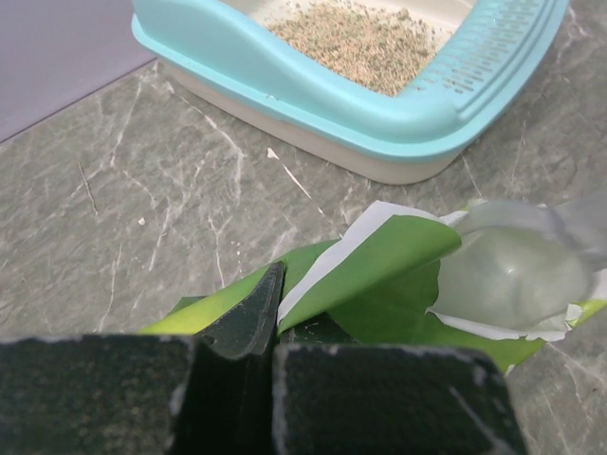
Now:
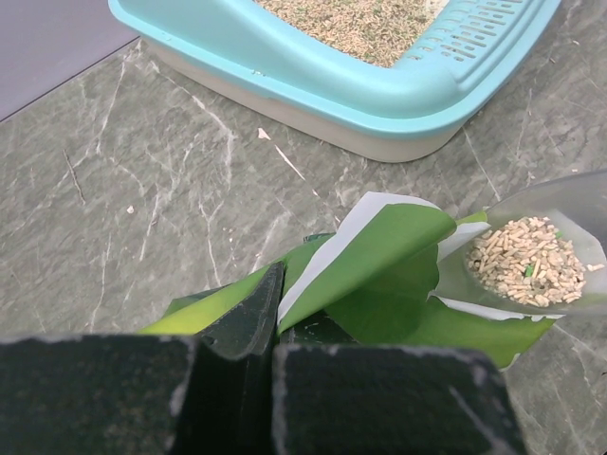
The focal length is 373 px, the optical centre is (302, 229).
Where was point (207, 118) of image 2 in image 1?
[218, 136]
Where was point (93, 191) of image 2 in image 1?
[106, 203]
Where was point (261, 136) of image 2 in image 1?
[270, 155]
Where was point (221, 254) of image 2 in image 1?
[228, 266]
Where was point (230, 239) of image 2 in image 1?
[238, 252]
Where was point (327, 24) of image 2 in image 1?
[335, 54]
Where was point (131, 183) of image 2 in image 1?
[143, 196]
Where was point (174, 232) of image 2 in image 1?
[184, 244]
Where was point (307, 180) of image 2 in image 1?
[313, 199]
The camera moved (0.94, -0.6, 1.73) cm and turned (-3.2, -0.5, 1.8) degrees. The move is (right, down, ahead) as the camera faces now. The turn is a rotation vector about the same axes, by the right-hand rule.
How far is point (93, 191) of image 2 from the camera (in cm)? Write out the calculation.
Match in image 1: (106, 203)
Lens distortion: small
Without the rotation = (106, 203) rotated by (3.2, 0.5, -1.8) degrees = (108, 188)
Parallax in x = 108 - 93 = 15 px
Pixels from centre = 108 - 302 = -194 px
Depth = (focal length * move right - pixels from centre * move ahead) / parallax = (373 * 0.94 - (-194) * 1.73) / 15 = (350.62 - (-335.62)) / 15 = 686.24 / 15 = 45.7 cm
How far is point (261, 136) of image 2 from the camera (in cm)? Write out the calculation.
Match in image 1: (270, 155)
Lens distortion: small
Without the rotation = (270, 155) rotated by (3.2, 0.5, -1.8) degrees = (270, 134)
Parallax in x = 270 - 261 = 9 px, too small to triangulate
Depth ~ 43.9 cm
